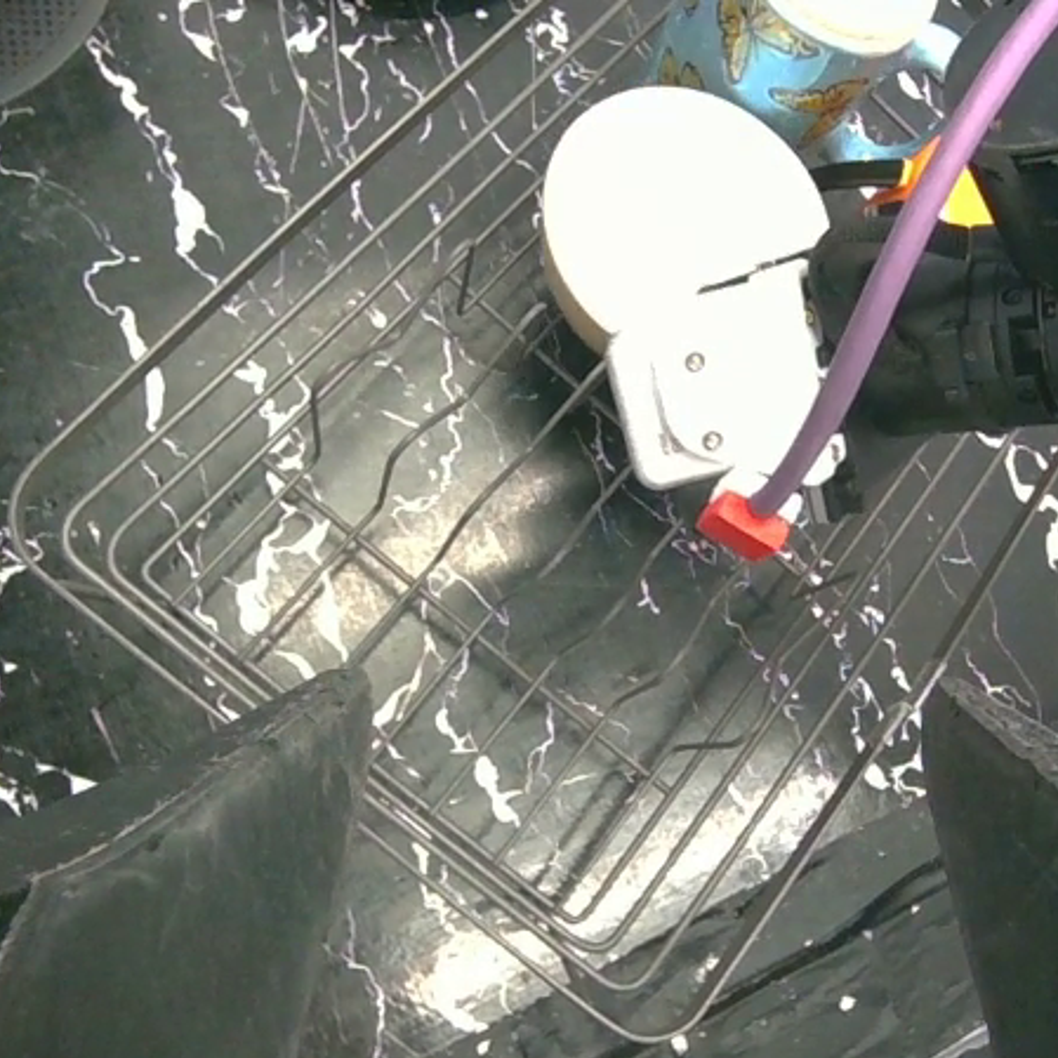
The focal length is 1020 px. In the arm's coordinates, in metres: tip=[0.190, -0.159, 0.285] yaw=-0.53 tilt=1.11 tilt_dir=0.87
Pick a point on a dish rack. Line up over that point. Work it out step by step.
Dish rack: at (366, 507)
Where the gripper would land: (424, 753)
Gap right in the image ~ -0.027 m
Gap up in the image ~ 0.098 m
Image right, in the arm's axes = (cos(yaw), sin(yaw)) = (cos(-0.53), sin(-0.53)) = (0.863, -0.506)
Image up, in the arm's axes = (-sin(yaw), cos(yaw)) = (0.506, 0.863)
Move = gap right * image right + gap up * image up = -0.027 * (0.863, -0.506) + 0.098 * (0.506, 0.863) = (0.026, 0.098) m
New position = tip + move = (0.190, -0.159) + (0.026, 0.098) = (0.216, -0.061) m
Length of the move = sqrt(0.026**2 + 0.098**2) = 0.101 m
Already lined up (within 0.02 m)? 0.101 >= 0.02, so no
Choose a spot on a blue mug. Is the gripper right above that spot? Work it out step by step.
Blue mug: at (790, 57)
Where the gripper would land: (424, 753)
Gap right in the image ~ 0.105 m
Gap up in the image ~ 0.246 m
Image right, in the arm's axes = (cos(yaw), sin(yaw)) = (cos(-0.53), sin(-0.53)) = (0.863, -0.506)
Image up, in the arm's axes = (-sin(yaw), cos(yaw)) = (0.506, 0.863)
Move = gap right * image right + gap up * image up = 0.105 * (0.863, -0.506) + 0.246 * (0.506, 0.863) = (0.215, 0.159) m
New position = tip + move = (0.190, -0.159) + (0.215, 0.159) = (0.405, 0.000) m
Length of the move = sqrt(0.215**2 + 0.159**2) = 0.267 m
Lined up (within 0.02 m)? 0.267 >= 0.02, so no
